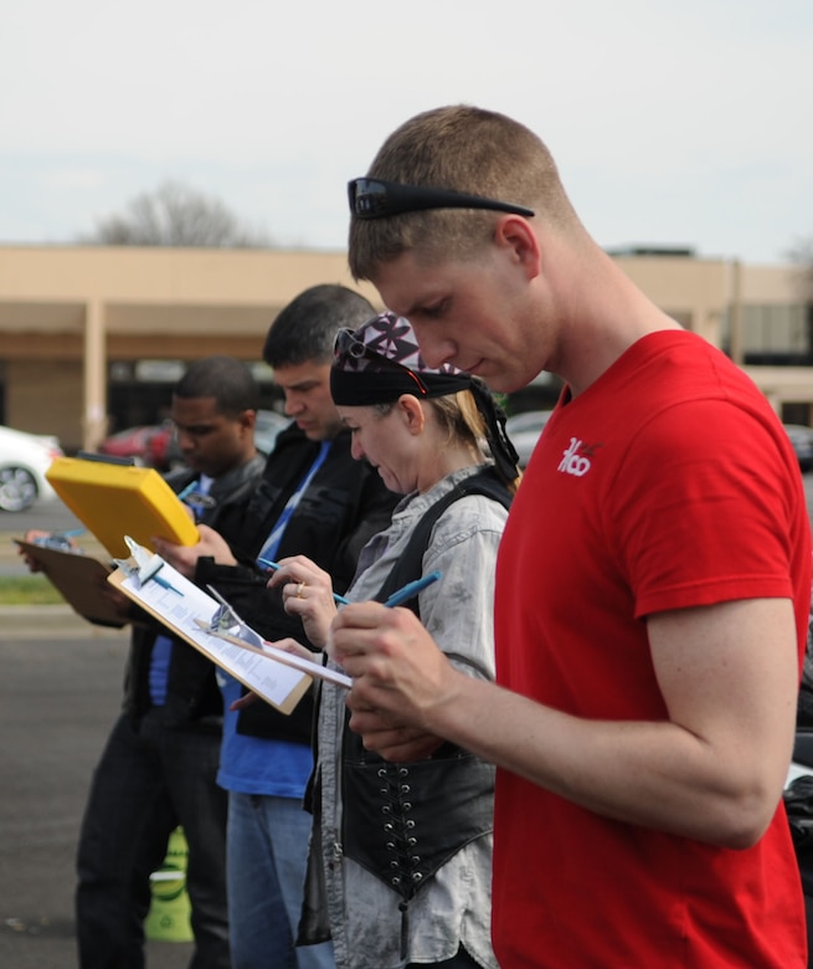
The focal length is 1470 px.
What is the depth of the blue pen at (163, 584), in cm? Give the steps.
Edges: (148, 579), (184, 596)
Real size parallel to the image plane ≈ 7.2 cm
Size in pixels = √((184 - 148)² + (596 - 579)²) = 40 px
Depth = focal length · real size / size in pixels = 1470 · 7.2 / 40 = 264.6 cm
